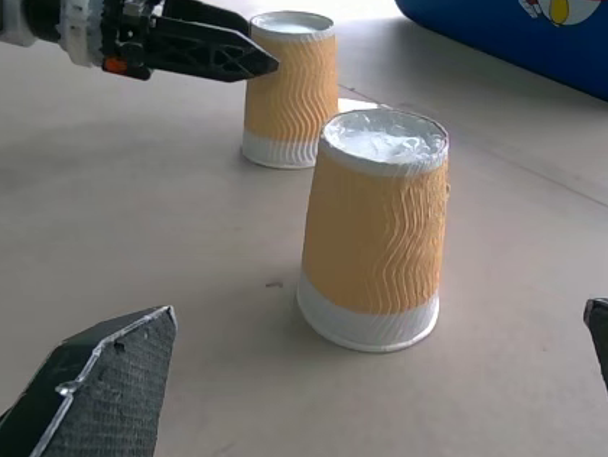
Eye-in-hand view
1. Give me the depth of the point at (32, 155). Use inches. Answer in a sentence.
From where the picture was taken, the point at (32, 155) is about 15.4 in away.
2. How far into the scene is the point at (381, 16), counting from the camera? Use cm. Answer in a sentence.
In camera coordinates, the point at (381, 16) has a depth of 68.5 cm.
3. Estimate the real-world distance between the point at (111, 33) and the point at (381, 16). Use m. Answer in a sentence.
Measured in 3D, the distance from the point at (111, 33) to the point at (381, 16) is 0.429 m.
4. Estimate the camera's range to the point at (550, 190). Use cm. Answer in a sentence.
Measured from the camera, the point at (550, 190) is 35.0 cm away.
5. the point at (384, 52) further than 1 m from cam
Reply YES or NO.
NO
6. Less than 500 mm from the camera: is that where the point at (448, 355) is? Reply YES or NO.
YES
